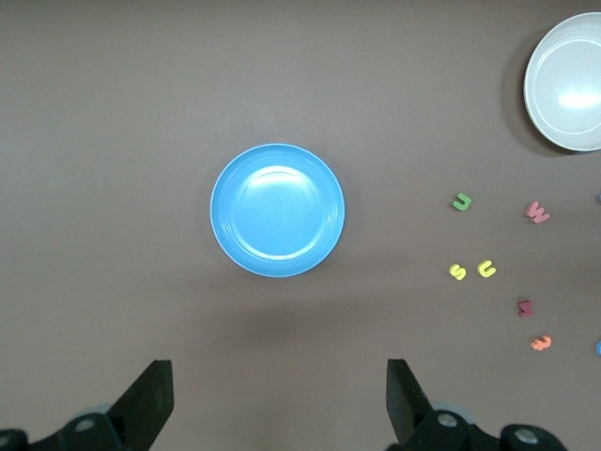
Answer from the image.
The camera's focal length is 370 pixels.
[request] Say whether the blue plate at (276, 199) is less than 20 centimeters from the pincer tips.
[reply] nope
